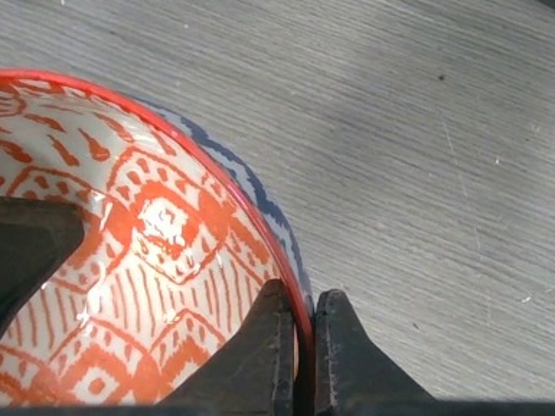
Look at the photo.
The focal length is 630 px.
Q1. How far does the spot at [20, 275] lie from the point of view of this shot? [centimeters] Round it. Write numbers in words.
A1. Sixteen centimetres.

Q2. What's the range from the camera to the spot at [258, 46]? [centimeters] Round it. Write numbers in words.
A2. Thirty-two centimetres.

Q3. Please identify which of the spot at [67, 285] and the spot at [400, 392] is nearest the camera.
A3. The spot at [400, 392].

Q4. Where along the depth axis is the spot at [505, 254], counting from the camera? [centimeters] Round it. Write numbers in words.
A4. Thirty centimetres.

Q5. From where the camera is, is the spot at [423, 353] the more distant one compared to the spot at [185, 415]? (yes/no)
A5. Yes.

Q6. Estimate the real-world distance between the spot at [258, 46] and the spot at [400, 392]. [centimeters] Round it. Write numbers in words.
A6. Twenty-six centimetres.

Q7. need distance the spot at [20, 275] to the spot at [505, 254]
[centimeters] Round it. Write numbers in words.
A7. Twenty-three centimetres.

